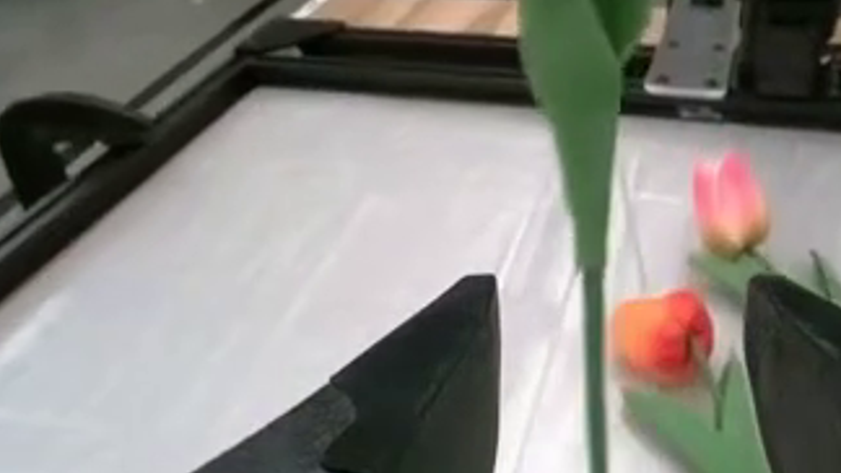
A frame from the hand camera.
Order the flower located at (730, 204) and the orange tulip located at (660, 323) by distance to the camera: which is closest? The orange tulip.
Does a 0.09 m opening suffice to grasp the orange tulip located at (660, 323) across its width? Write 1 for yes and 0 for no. 1
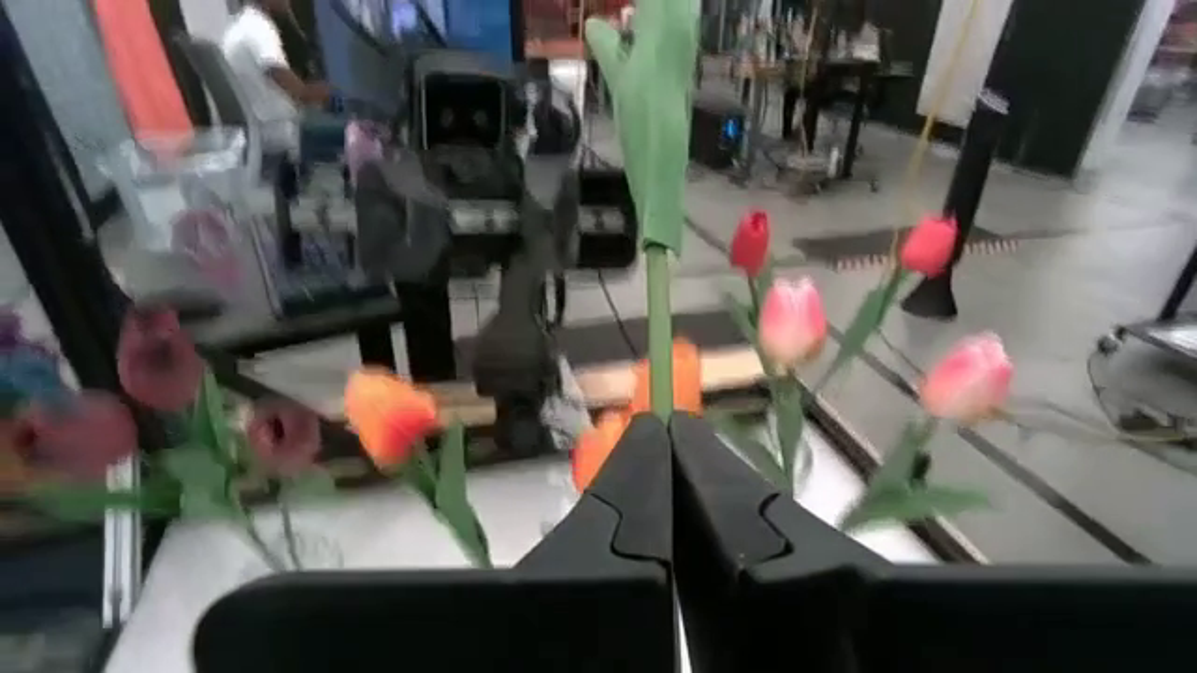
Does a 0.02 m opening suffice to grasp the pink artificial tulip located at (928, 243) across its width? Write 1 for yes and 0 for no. 0
